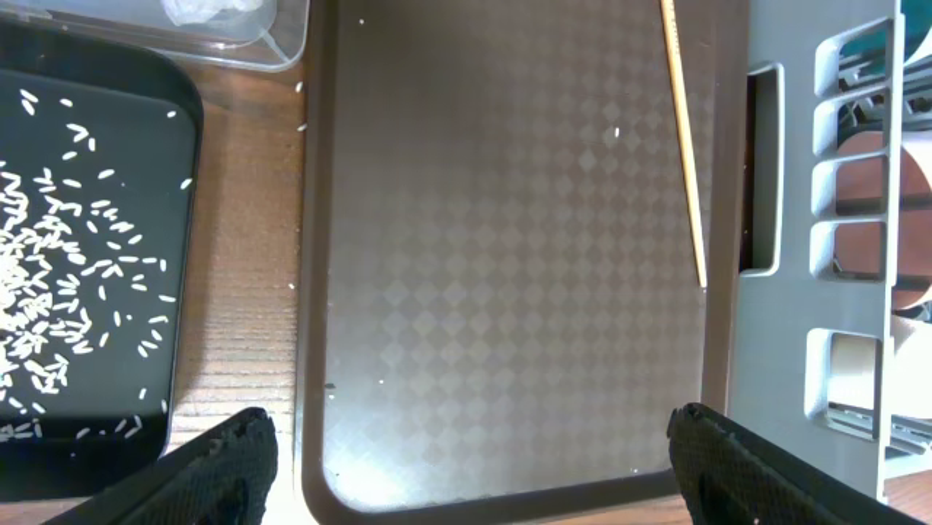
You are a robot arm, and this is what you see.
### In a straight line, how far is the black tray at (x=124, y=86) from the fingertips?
237 millimeters away.

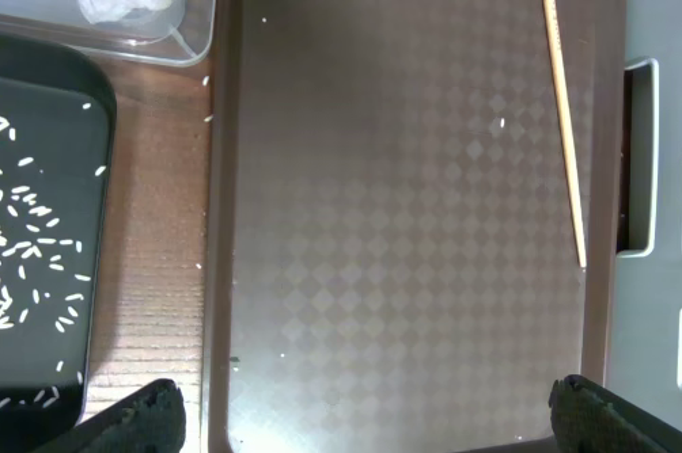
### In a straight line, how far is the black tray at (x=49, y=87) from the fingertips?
236 millimeters away.

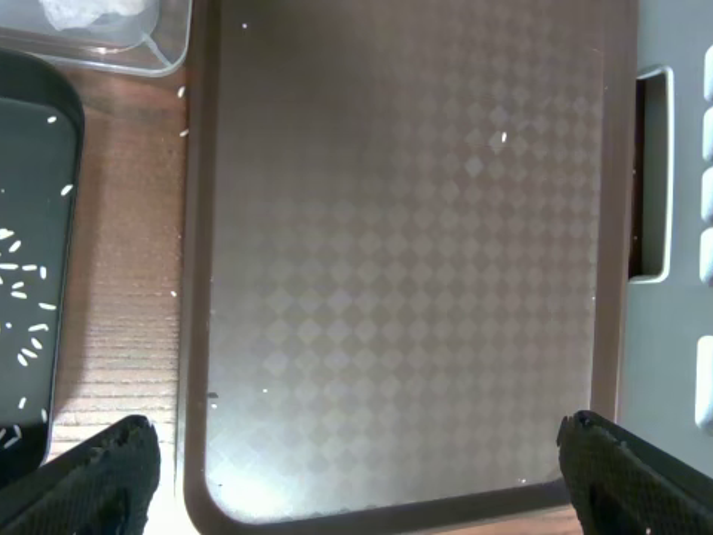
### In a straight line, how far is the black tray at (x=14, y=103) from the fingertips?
237 millimeters away.

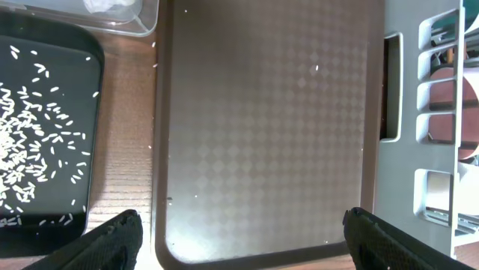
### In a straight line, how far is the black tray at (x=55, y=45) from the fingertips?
241 millimeters away.

